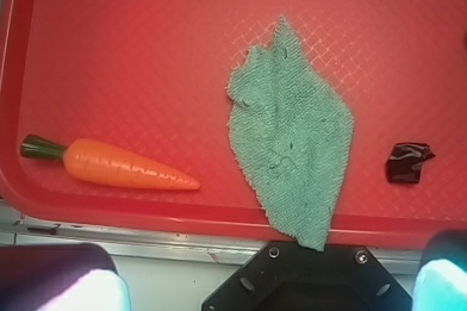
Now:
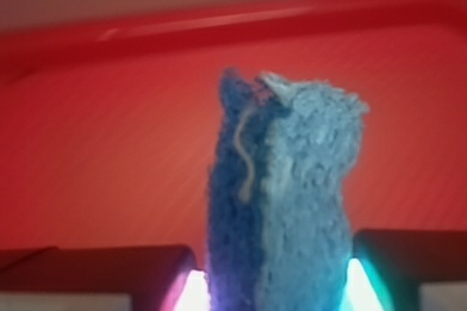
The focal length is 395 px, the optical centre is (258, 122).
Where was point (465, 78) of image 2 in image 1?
out of view
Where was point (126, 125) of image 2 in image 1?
out of view
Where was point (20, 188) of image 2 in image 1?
out of view
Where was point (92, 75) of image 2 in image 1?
out of view
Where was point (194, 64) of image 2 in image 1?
out of view
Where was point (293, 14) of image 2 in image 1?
out of view
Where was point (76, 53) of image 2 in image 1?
out of view
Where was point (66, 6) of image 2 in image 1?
out of view
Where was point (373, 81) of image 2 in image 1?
out of view
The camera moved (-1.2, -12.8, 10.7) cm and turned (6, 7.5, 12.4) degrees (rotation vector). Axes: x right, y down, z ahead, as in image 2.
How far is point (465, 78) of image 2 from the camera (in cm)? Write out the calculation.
Same point in image 1: out of view, so can't triangulate
Depth by eye ≈ 23.3 cm
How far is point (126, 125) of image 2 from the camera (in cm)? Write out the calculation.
Same point in image 1: out of view, so can't triangulate
Depth by eye ≈ 21.2 cm
